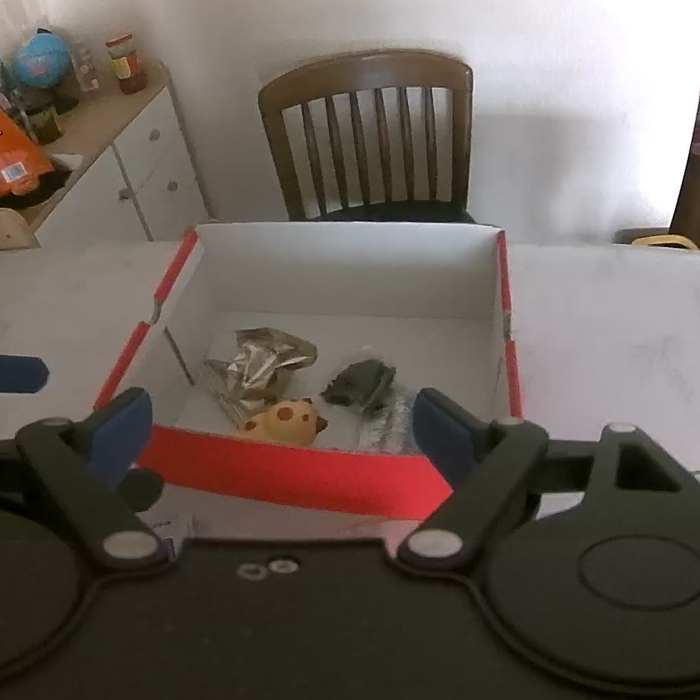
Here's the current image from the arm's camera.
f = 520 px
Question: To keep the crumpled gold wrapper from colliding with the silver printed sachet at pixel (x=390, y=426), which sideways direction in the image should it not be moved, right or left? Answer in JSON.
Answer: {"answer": "right"}

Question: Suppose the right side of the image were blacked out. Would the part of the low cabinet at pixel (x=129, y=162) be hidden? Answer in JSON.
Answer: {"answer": "no"}

